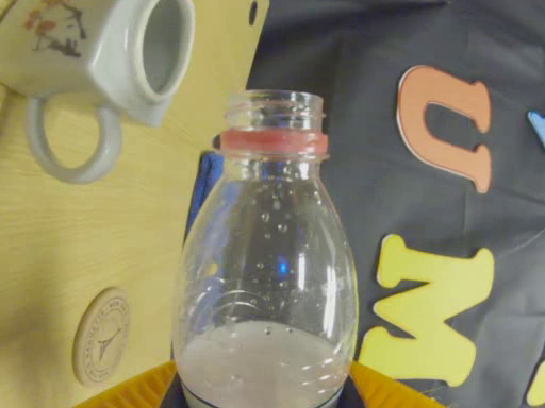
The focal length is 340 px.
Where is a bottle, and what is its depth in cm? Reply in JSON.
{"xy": [266, 313], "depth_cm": 9.3}
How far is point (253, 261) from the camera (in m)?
0.09
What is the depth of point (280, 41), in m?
0.69
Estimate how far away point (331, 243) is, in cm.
10.0
